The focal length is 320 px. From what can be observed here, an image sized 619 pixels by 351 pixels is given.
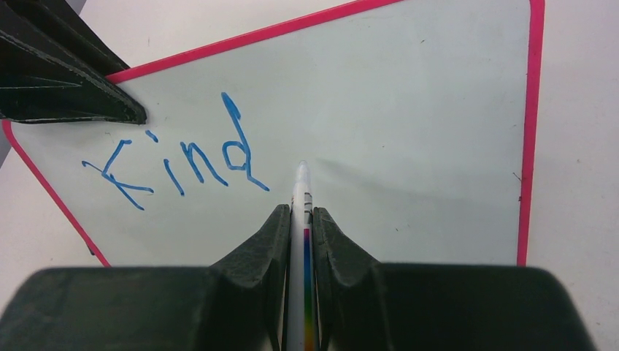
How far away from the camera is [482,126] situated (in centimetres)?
18.5

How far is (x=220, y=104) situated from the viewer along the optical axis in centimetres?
19.7

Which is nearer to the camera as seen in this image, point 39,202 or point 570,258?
point 570,258

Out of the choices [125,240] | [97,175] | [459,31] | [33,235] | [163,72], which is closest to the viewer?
[459,31]

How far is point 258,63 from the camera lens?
183 millimetres

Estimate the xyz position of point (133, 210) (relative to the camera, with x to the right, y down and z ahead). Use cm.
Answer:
(-13.6, 2.8, 24.8)

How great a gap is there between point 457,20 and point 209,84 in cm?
14.2

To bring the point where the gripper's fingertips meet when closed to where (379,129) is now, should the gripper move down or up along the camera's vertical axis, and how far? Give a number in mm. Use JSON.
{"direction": "up", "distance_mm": 46}

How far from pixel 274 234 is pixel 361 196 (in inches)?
4.84

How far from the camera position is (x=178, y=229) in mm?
253

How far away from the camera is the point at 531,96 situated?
17.3 centimetres

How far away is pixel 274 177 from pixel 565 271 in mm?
281

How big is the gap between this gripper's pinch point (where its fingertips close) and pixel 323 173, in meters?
0.07

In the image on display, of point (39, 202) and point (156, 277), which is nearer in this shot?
point (156, 277)

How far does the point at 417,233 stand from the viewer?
22.7 centimetres

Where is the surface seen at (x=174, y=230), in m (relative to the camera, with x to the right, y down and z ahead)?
(-0.107, 0.045, 0.254)

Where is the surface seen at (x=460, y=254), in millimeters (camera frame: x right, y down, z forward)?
(113, 59, 232)

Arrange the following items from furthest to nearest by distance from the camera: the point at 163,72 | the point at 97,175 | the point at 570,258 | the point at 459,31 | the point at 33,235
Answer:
the point at 33,235 → the point at 570,258 → the point at 97,175 → the point at 163,72 → the point at 459,31

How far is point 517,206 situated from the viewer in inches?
8.14

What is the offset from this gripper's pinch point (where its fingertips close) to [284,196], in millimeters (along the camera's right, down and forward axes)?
(-13, -3, 76)

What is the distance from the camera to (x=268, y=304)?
6.0cm

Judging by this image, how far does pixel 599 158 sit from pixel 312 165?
29.3 centimetres

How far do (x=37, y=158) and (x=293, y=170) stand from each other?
193 millimetres

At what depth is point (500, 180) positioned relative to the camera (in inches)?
7.86

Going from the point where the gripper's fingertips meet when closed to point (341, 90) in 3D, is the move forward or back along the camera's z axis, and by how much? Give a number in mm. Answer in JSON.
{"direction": "forward", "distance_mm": 35}

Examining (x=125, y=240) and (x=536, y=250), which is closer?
(x=125, y=240)

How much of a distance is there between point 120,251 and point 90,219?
1.44 inches
